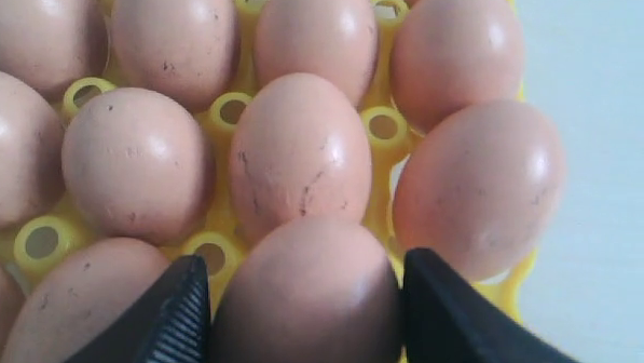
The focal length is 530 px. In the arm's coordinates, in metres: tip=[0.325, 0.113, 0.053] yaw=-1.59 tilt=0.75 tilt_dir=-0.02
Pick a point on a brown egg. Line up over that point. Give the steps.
Brown egg: pixel (305, 337)
Where the gripper would land: (304, 294)
Offset right in the image ≈ 0.000 m
Offset up in the image ≈ -0.010 m
Image right, in the arm's axes = (cos(yaw), sin(yaw)) = (cos(-1.59), sin(-1.59)) = (-0.019, -1.000)
Image up, in the arm's axes = (-sin(yaw), cos(yaw)) = (1.000, -0.019)
Move = offset right × image right + offset up × image up = 0.000 × (-0.019, -1.000) + (-0.010) × (1.000, -0.019) = (-0.010, 0.000) m
Target = tip + move = (0.325, 0.113) + (-0.010, 0.000) = (0.315, 0.113) m
Distance to move = √((-0.010)² + 0.000²) = 0.010 m
Lined up already (within 0.02 m)? 0.010 < 0.02, so yes
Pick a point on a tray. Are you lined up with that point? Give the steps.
Tray: pixel (228, 111)
Where the gripper would land: (304, 294)
Offset right in the image ≈ -0.023 m
Offset up in the image ≈ 0.061 m
Image right, in the arm's axes = (cos(yaw), sin(yaw)) = (cos(-1.59), sin(-1.59)) = (-0.019, -1.000)
Image up, in the arm's axes = (-sin(yaw), cos(yaw)) = (1.000, -0.019)
Move = offset right × image right + offset up × image up = -0.023 × (-0.019, -1.000) + 0.061 × (1.000, -0.019) = (0.061, 0.022) m
Target = tip + move = (0.325, 0.113) + (0.061, 0.022) = (0.386, 0.135) m
Distance to move = √(0.061² + 0.022²) = 0.065 m
Lined up (within 0.02 m)? 0.065 ≥ 0.02, so no
